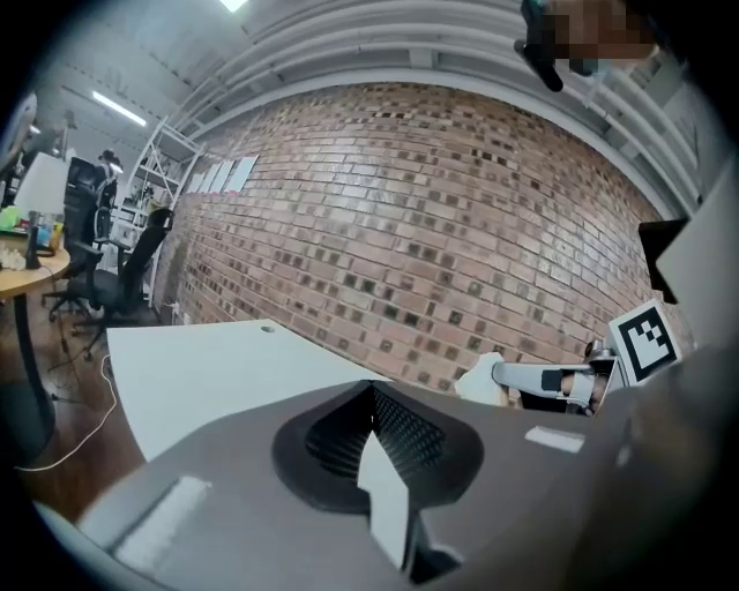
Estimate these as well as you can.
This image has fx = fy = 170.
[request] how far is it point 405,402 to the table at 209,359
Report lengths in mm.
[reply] 477 mm
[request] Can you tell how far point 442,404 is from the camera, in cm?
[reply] 7.5 cm
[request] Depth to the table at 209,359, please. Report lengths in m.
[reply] 0.319 m
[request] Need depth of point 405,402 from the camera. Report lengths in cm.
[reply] 7.9 cm
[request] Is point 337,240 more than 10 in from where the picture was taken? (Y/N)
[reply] Y
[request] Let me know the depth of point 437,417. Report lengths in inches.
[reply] 2.5 in
